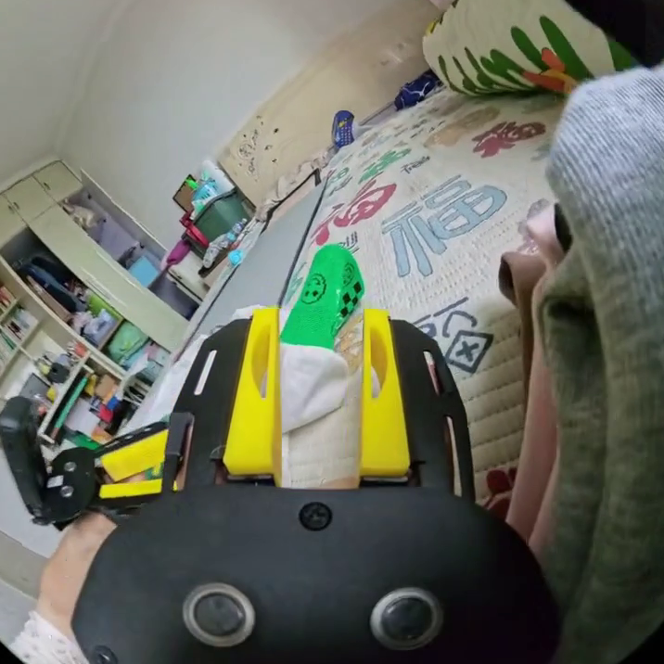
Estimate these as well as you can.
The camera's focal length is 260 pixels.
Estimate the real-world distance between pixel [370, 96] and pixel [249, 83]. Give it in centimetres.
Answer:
100 centimetres.
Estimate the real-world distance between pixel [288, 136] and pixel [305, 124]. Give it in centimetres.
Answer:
17 centimetres.
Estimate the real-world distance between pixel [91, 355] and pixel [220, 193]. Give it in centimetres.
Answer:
201 centimetres.
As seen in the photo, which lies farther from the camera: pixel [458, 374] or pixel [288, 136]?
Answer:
Pixel [288, 136].
